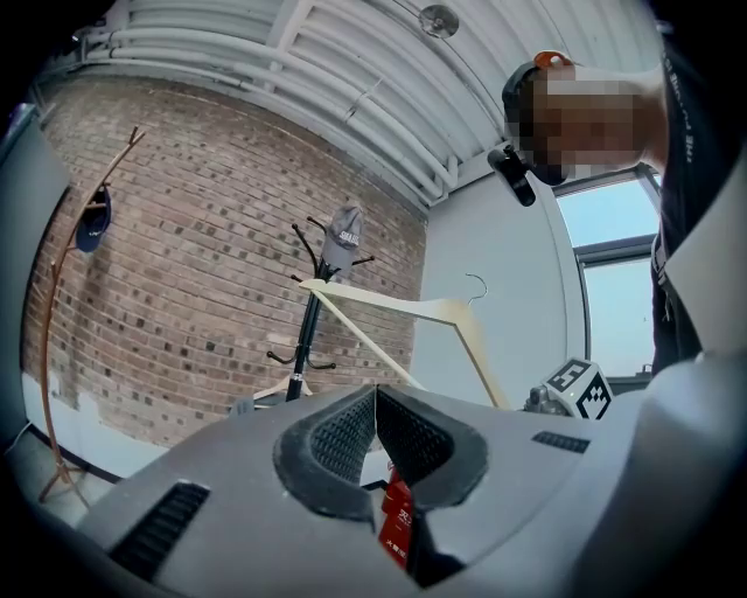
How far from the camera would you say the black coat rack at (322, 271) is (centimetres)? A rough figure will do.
Looks like 72 centimetres.

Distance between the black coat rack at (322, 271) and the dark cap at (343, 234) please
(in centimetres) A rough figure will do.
The distance is about 20 centimetres.

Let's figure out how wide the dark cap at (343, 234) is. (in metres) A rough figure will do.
Around 0.12 metres, I'd say.

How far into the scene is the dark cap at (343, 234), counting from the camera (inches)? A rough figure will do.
The dark cap at (343, 234) sits about 24 inches away.

